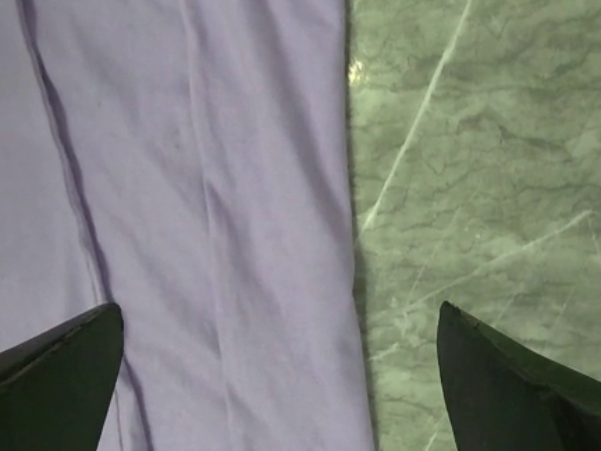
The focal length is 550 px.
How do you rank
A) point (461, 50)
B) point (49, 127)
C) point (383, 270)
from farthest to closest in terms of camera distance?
point (49, 127)
point (383, 270)
point (461, 50)

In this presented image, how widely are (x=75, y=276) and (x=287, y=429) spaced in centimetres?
14.8

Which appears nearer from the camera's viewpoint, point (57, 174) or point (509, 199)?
point (509, 199)

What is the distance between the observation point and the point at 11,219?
31.8 cm

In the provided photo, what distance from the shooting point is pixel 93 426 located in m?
0.13

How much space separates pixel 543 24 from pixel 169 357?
24.8 cm

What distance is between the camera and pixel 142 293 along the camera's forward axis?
0.995 feet

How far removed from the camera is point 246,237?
27.9cm

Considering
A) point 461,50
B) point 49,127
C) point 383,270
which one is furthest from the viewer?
point 49,127

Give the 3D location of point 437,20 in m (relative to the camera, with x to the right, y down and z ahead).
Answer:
(0.059, -0.088, 0.240)

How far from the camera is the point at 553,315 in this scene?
0.813 ft

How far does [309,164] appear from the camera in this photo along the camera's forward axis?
264mm

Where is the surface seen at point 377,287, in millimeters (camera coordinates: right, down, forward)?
(38, 31, 268)

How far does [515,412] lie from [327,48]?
0.644ft

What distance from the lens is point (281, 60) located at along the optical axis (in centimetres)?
25.9

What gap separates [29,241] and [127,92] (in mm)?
109

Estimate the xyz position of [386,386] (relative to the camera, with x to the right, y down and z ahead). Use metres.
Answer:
(0.044, 0.082, 0.276)

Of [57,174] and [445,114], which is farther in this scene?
[57,174]

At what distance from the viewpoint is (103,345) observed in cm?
13.3

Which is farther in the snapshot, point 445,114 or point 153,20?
point 153,20

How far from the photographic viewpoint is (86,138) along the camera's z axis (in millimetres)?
295

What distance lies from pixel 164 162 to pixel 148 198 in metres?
0.02

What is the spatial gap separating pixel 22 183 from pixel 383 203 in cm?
20.5
